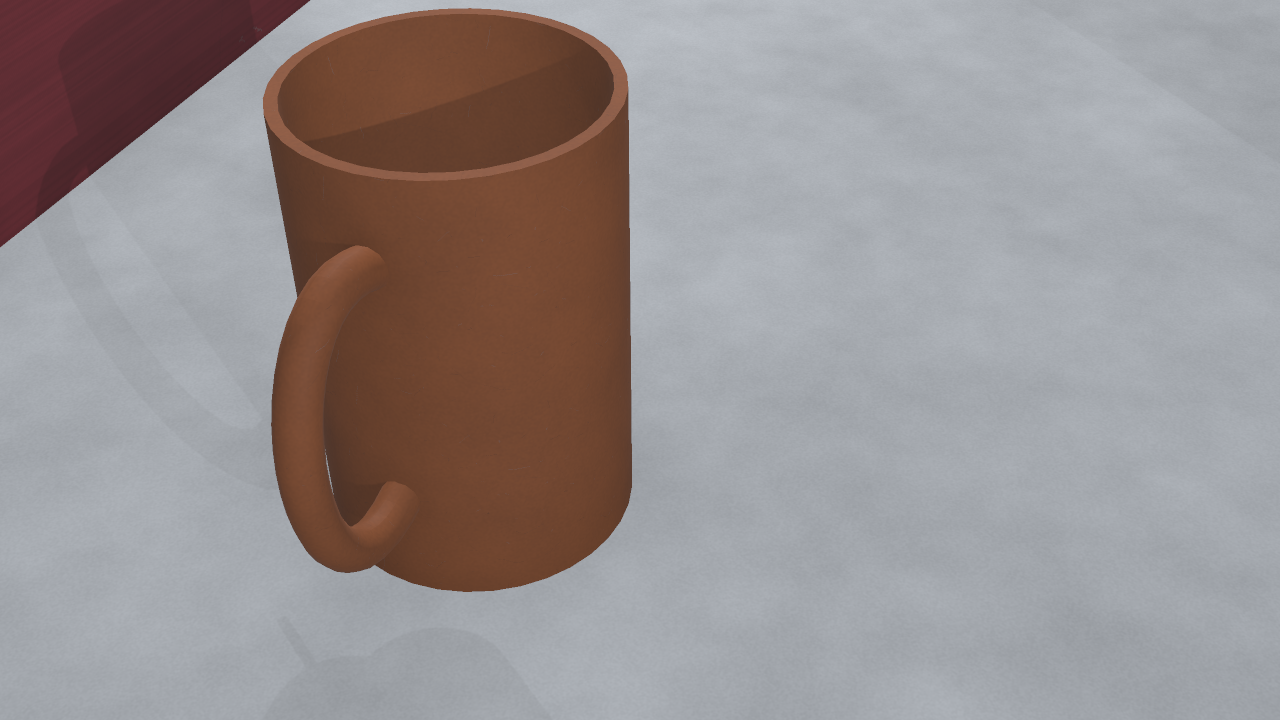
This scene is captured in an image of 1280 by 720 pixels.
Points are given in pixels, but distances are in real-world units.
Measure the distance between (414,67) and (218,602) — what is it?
5.32 inches

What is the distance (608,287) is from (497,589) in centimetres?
8.2

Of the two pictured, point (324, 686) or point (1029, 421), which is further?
point (1029, 421)

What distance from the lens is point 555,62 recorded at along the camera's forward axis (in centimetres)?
33.6

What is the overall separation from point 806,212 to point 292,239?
0.708 feet

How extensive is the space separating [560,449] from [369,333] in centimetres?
5.3

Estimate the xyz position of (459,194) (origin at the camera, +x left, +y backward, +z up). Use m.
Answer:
(0.035, -0.281, 0.032)

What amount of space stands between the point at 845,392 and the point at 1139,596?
98mm

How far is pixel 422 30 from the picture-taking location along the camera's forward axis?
0.338 metres

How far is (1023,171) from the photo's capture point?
501 millimetres

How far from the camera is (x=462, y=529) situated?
0.337 metres

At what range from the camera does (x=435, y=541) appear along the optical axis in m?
0.340

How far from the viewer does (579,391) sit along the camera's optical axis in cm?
32.6

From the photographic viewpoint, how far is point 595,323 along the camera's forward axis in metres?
0.319

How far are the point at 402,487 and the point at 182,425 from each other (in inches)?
3.87

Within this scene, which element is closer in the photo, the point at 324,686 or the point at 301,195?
the point at 301,195

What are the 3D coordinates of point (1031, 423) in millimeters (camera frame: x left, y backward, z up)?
(-107, -397, -17)

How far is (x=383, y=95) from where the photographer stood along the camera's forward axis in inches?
13.49

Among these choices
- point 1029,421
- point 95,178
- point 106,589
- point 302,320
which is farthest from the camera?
point 95,178

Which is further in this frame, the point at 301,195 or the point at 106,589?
the point at 106,589

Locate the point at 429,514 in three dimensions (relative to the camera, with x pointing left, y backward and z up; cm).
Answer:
(4.8, -33.5, -3.5)

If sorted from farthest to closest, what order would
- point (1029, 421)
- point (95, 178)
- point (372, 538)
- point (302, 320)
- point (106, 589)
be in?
point (95, 178), point (1029, 421), point (106, 589), point (372, 538), point (302, 320)

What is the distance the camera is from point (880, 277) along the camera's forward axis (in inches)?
17.79
